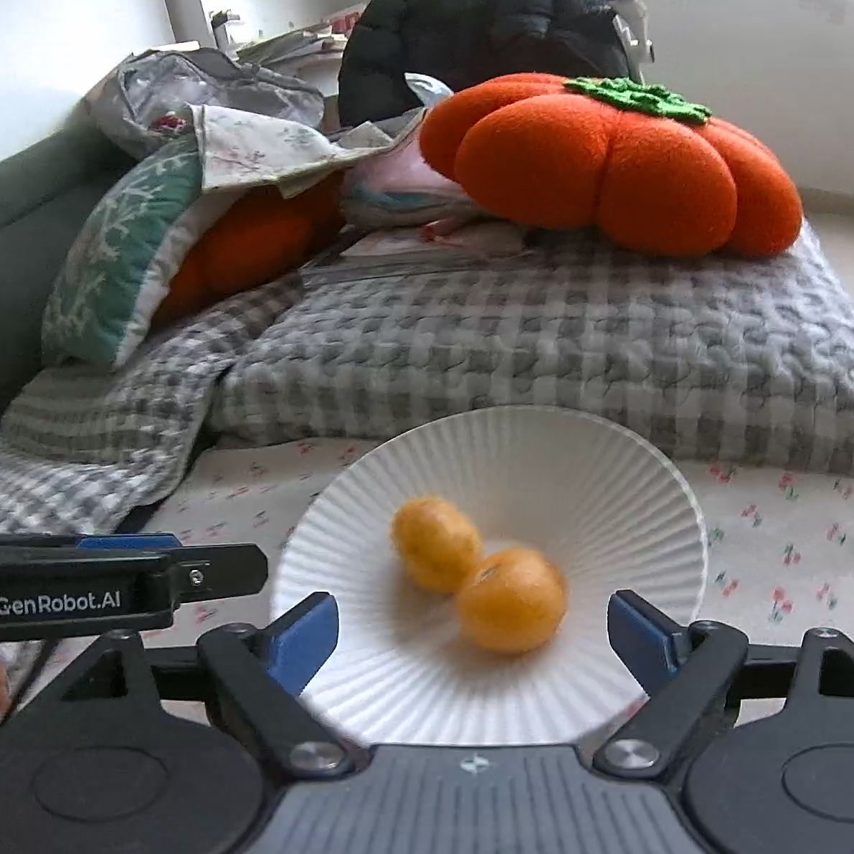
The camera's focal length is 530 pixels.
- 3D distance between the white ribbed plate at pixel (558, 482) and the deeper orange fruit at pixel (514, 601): 3.8 inches.
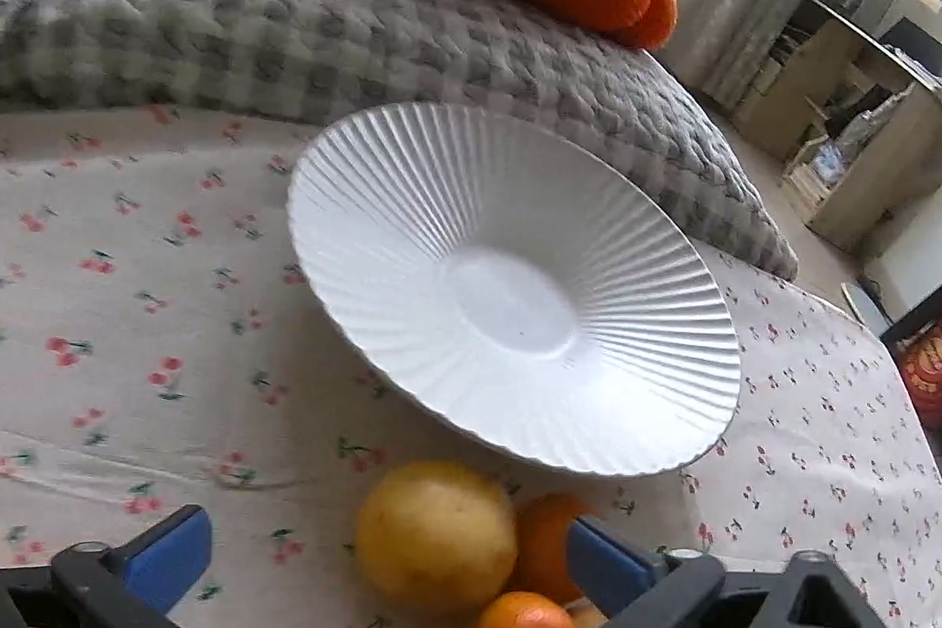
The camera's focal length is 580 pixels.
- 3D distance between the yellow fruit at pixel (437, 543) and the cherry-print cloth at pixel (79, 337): 5.9 inches.
